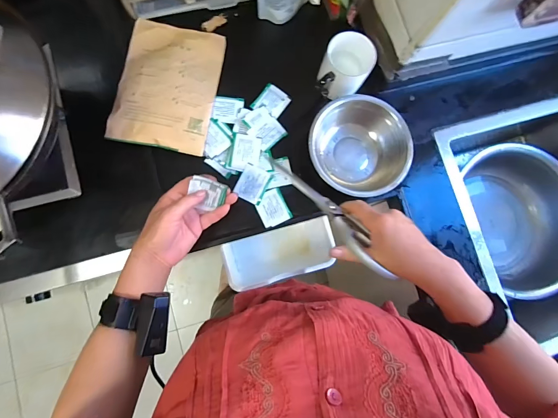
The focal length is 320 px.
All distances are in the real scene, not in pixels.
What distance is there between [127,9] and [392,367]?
636 mm

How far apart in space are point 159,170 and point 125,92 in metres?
0.14

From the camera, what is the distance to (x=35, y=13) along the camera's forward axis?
0.53m

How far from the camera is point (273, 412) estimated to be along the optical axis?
9.50 inches

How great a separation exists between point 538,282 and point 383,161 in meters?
0.55

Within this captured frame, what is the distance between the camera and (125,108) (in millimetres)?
508

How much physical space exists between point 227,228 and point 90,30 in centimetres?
45.6

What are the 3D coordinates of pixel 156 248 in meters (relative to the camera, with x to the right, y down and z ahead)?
(-0.159, 0.051, 0.405)

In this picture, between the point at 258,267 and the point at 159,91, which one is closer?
the point at 159,91

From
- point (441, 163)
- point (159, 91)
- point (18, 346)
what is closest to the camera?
point (159, 91)

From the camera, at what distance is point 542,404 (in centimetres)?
31.5

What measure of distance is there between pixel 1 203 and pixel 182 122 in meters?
0.27

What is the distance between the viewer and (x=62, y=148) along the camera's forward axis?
0.51 meters

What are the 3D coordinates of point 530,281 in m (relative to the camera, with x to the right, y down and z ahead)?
(0.613, 0.177, 0.781)

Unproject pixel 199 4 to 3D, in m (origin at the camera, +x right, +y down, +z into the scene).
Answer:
(-0.143, -0.368, 0.566)

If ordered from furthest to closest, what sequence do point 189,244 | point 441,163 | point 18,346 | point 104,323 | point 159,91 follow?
point 18,346
point 441,163
point 159,91
point 189,244
point 104,323

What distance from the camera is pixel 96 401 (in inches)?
13.26

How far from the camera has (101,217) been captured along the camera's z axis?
0.52 meters

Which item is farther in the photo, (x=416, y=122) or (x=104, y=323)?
(x=416, y=122)

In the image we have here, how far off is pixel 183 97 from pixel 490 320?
0.53m

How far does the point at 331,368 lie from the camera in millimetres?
270

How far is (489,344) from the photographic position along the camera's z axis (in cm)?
34.8

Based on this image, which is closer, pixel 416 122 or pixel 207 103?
pixel 207 103
